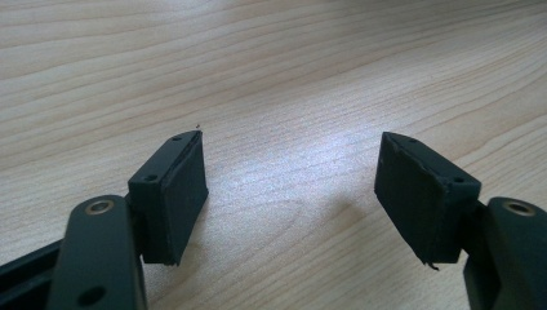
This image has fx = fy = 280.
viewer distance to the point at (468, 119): 5.6 inches
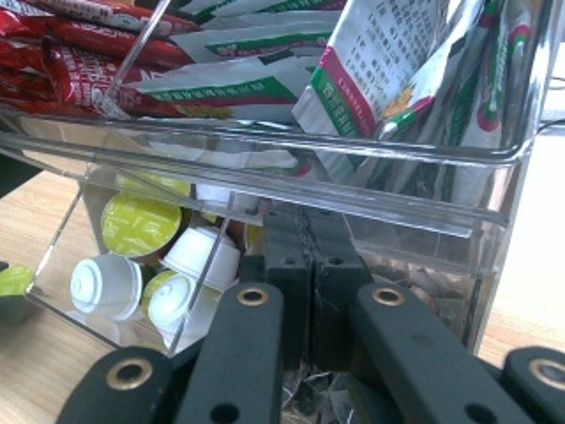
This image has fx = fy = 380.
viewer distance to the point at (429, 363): 2.2 inches
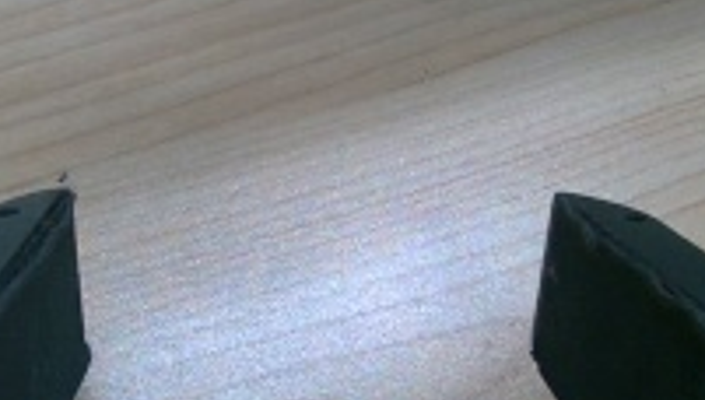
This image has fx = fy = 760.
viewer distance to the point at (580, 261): 3.7 inches
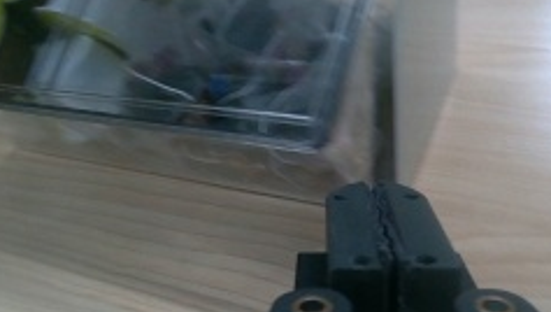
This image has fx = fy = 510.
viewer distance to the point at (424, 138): 9.7 inches
